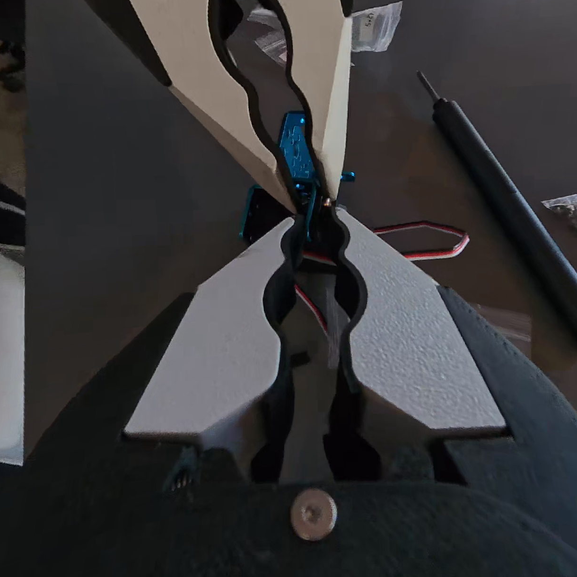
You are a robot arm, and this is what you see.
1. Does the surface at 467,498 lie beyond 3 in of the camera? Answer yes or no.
no
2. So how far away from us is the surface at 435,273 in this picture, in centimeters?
About 19.1 cm.
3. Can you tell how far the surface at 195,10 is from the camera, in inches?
4.4 in or so.
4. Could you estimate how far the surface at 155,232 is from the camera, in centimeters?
The camera is 21.9 cm from the surface at 155,232.
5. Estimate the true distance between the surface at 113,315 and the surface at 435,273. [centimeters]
Around 16.5 cm, point to point.
